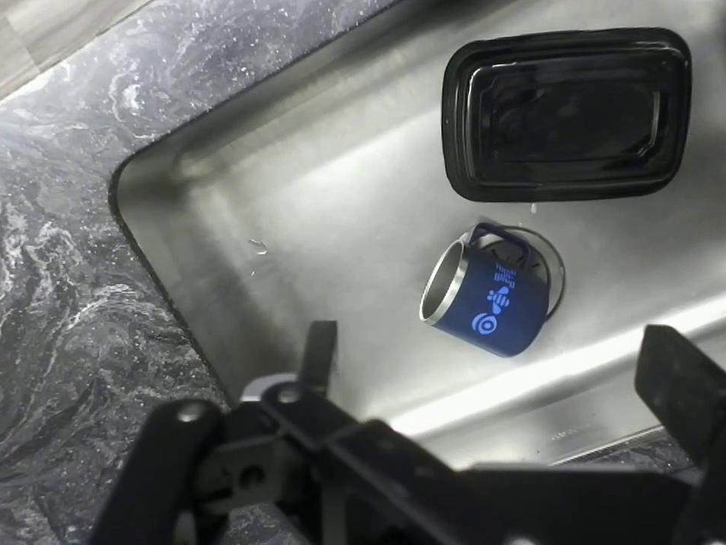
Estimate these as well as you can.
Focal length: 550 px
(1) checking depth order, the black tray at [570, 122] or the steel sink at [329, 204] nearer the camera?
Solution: The black tray
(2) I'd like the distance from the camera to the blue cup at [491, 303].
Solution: 50.5 cm
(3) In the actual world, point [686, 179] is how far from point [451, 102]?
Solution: 24.0 cm
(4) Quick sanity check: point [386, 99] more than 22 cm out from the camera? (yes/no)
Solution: Yes
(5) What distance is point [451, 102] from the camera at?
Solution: 51.7 cm
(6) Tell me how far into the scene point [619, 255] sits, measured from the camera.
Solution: 55.5 cm
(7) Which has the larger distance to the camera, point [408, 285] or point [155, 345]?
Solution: Point [408, 285]
